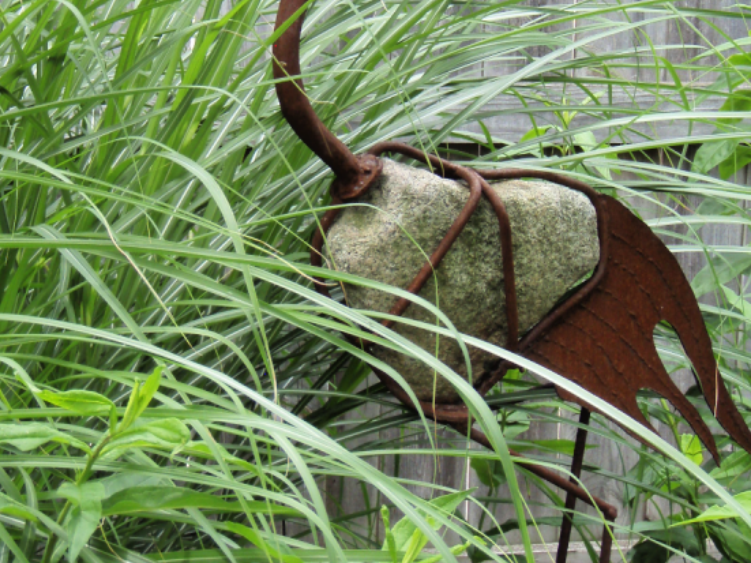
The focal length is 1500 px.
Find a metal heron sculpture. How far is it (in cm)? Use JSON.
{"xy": [633, 255], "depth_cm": 161.7}
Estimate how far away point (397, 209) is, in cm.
153.4
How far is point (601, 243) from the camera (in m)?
1.61
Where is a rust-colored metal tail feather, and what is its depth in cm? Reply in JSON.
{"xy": [627, 330], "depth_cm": 160.8}
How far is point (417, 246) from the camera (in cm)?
149.8
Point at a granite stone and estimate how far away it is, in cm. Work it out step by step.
Location: (466, 267)
Opposite edges: (330, 265), (599, 247)
Apparent size = √((599 − 330)² + (265 − 247)²) = 270 px
Physical size ≈ 28.0 cm
Distance from the camera = focal length × physical size ÷ apparent size = 1500 × 28.0 ÷ 270 = 155.6 cm
